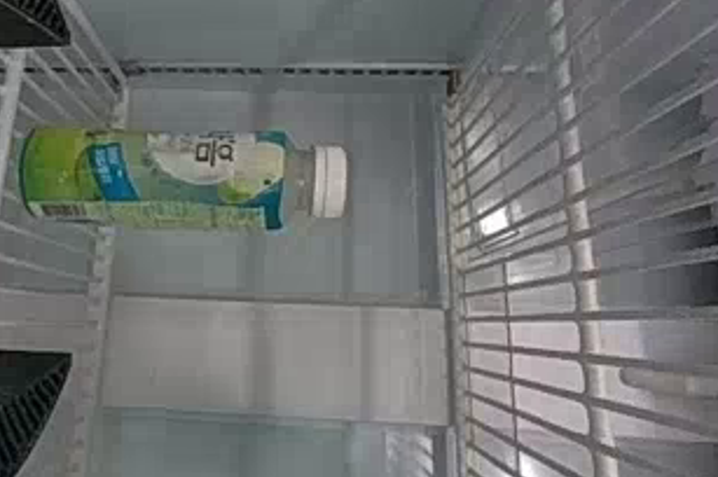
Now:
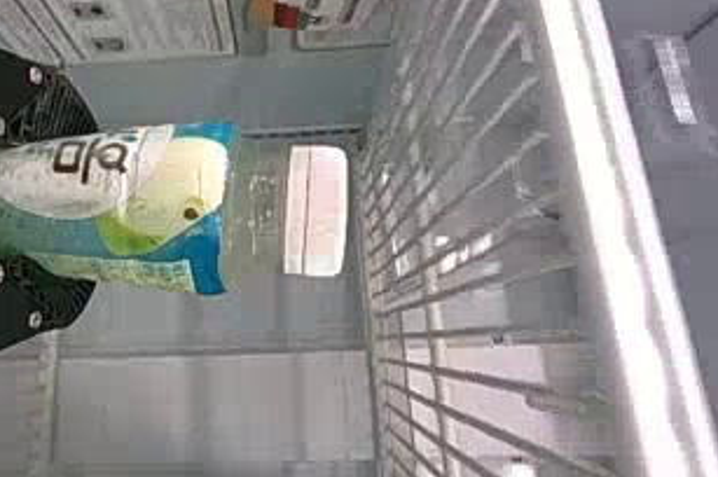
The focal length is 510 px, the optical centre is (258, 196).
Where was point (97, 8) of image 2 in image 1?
out of view
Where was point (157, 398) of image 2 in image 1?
[214, 343]
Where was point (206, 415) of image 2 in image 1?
[266, 364]
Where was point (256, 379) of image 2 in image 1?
[321, 332]
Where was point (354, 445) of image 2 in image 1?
[427, 409]
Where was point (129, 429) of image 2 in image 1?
[182, 372]
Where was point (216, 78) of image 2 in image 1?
out of view
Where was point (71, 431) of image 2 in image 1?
[120, 370]
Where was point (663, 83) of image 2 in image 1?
out of view
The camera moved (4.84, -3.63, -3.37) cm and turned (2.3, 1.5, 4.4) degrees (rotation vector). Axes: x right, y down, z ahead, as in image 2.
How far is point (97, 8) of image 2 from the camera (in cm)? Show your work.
In image 1: out of view, so can't triangulate
Depth by eye: about 28.7 cm
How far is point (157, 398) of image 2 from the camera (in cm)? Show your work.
In image 1: (214, 343)
Lens distortion: small
With the camera's turn undone = (214, 343) rotated by (-2.3, -1.5, -4.4) degrees = (212, 369)
Parallax in x = 212 - 157 = 55 px
Pixels from centre = 212 - 258 = -46 px
Depth = (focal length * move right - pixels from centre * move ahead) / parallax = (510 * 4.84 - (-46) * (-3.37)) / 55 = (2468.4 - 155.02) / 55 = 2313.38 / 55 = 42.1 cm
